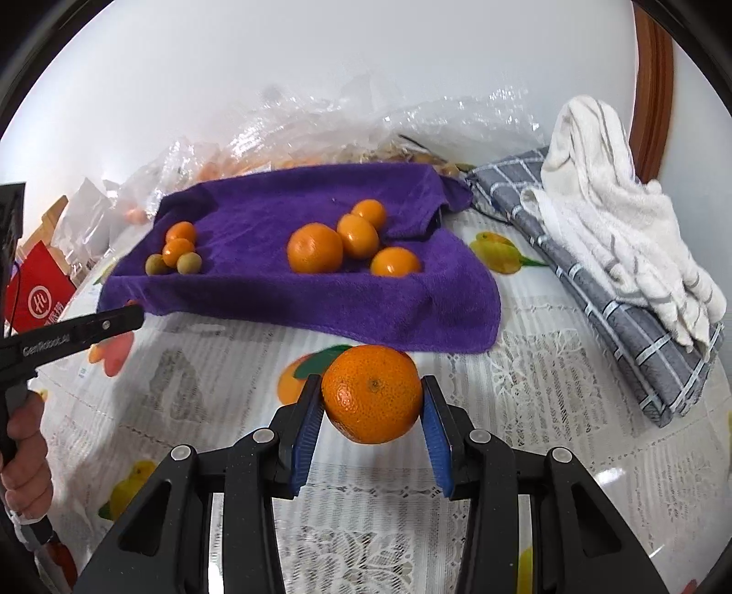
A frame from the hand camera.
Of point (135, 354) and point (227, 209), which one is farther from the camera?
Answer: Point (227, 209)
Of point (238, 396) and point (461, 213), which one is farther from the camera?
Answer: Point (461, 213)
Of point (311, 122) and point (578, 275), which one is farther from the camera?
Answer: Point (311, 122)
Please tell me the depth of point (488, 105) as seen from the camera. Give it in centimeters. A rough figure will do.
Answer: 22 centimetres
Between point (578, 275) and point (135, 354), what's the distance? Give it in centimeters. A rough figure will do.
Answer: 37 centimetres
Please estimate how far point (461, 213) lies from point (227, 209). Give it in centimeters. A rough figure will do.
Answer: 29 centimetres
